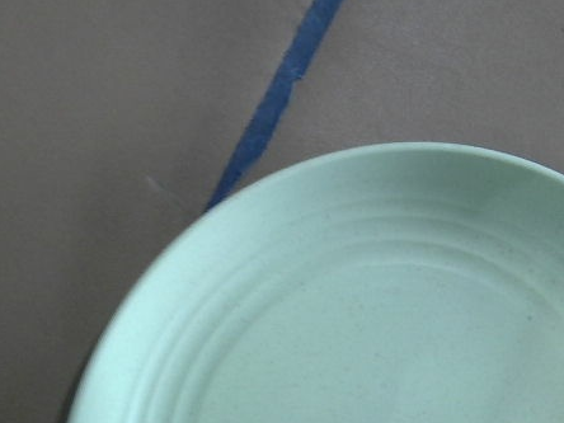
estimated 3D distance, point (386, 229) to point (13, 277) ... 137 millimeters
Euclidean distance point (470, 94) to point (109, 94) ... 139 millimeters
camera range to point (470, 94) ... 236 millimeters
Euclidean point (526, 155)–point (338, 261) ... 88 millimeters
measured depth of point (338, 261) ... 213 millimeters
point (109, 94) camera distance ... 219 millimeters
